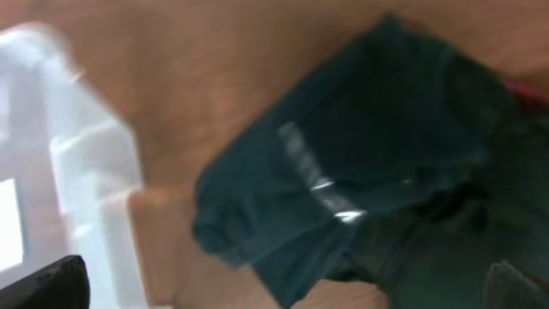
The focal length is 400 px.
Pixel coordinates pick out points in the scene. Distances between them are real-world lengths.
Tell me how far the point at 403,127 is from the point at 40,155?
31.6cm

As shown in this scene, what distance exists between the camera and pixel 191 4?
400 millimetres

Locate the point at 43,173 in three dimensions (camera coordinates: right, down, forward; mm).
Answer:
(-207, 17, 366)

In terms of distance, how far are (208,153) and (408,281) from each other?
0.194 m

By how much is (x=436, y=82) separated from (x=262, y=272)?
18.3cm

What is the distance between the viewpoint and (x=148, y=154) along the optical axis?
14.52 inches

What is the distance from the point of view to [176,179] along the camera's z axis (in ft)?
1.179

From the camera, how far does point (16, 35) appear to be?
0.836ft

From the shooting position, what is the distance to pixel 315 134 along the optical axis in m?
0.281

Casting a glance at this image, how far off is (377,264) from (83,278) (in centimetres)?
23.4

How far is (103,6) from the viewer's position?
1.360ft

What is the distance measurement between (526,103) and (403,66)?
128mm

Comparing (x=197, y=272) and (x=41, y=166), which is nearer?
(x=197, y=272)

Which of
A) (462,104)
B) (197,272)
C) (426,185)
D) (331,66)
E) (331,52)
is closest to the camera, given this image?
(426,185)

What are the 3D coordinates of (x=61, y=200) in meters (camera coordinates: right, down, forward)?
(-0.187, 0.040, 0.357)

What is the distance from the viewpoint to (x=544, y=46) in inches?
13.37

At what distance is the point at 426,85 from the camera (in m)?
0.274

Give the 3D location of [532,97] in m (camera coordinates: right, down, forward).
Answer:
(0.218, -0.048, 0.330)

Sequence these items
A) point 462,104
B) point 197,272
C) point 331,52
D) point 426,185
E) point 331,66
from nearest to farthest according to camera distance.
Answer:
point 426,185 → point 462,104 → point 331,66 → point 197,272 → point 331,52

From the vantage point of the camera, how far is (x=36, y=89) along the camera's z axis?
301 millimetres

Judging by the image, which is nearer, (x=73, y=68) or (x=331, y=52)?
(x=331, y=52)

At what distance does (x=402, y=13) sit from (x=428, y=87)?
0.127 m

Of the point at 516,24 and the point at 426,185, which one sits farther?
the point at 516,24
